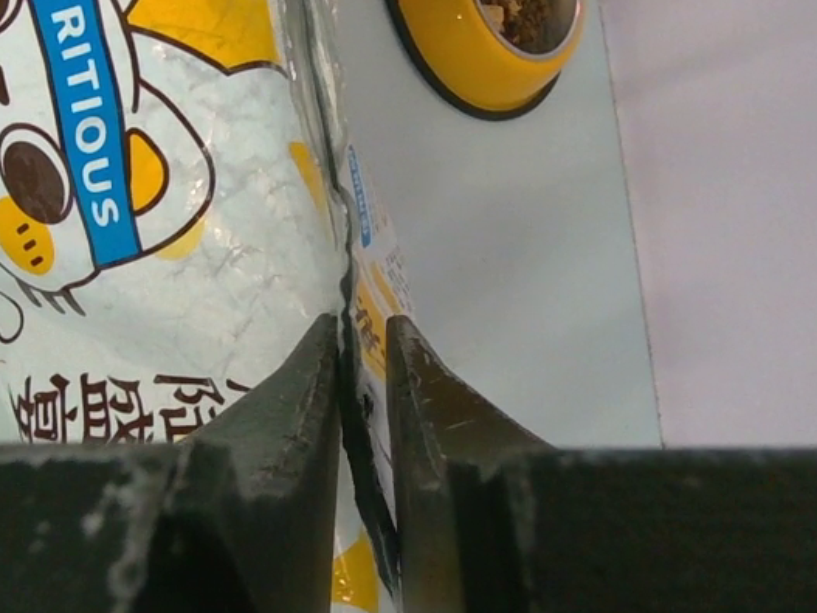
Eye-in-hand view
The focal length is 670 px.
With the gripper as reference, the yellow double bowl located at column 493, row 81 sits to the right.
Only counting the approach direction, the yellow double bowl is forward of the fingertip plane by 335 millimeters.
